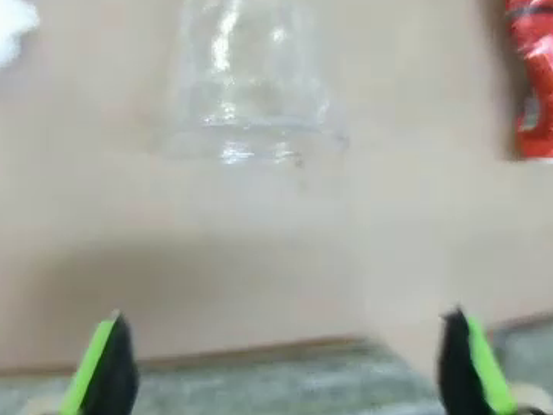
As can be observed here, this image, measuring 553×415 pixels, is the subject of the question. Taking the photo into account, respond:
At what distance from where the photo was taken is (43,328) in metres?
0.280

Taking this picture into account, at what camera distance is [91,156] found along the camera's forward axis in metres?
0.281

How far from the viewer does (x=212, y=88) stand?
29.6 cm

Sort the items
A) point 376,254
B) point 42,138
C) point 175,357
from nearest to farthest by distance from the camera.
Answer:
1. point 42,138
2. point 175,357
3. point 376,254

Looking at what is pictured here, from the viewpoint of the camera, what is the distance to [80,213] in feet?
0.924

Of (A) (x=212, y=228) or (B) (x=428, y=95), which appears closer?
(A) (x=212, y=228)

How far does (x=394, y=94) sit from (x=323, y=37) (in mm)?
54

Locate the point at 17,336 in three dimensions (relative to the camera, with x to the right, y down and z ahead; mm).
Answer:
(-141, 72, 276)

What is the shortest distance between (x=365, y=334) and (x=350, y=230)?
0.065 meters

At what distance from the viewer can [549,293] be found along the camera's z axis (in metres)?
0.363

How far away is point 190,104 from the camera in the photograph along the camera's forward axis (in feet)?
0.963

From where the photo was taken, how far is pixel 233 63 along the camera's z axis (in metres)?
0.298

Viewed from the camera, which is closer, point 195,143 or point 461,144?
point 195,143

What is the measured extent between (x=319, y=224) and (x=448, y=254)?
8.9cm

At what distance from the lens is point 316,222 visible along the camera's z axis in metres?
0.315

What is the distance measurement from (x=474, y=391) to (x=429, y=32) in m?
0.270

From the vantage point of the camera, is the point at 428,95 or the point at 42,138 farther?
the point at 428,95

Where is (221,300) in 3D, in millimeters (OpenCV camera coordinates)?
(-30, 52, 304)

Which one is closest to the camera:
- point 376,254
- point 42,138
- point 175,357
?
point 42,138

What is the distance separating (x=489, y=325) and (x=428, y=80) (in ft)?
0.547

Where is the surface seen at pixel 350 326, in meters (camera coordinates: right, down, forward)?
(0.044, 0.071, 0.324)

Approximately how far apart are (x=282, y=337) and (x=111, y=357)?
20.2 centimetres

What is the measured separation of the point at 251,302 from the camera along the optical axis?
1.011 feet
